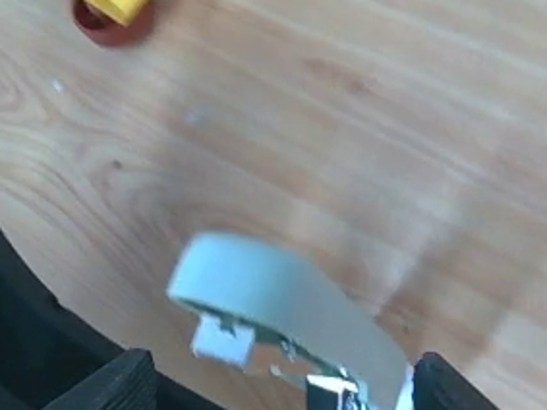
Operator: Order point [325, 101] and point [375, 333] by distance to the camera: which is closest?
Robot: point [375, 333]
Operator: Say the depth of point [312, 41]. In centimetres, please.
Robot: 28.2 centimeters
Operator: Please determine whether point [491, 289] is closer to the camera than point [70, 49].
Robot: yes
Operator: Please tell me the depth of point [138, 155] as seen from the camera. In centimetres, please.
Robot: 31.4 centimeters
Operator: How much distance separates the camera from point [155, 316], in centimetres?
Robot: 30.8 centimeters
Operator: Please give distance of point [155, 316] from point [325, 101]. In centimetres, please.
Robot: 10.1 centimeters
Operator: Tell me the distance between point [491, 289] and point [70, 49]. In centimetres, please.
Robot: 18.7 centimeters
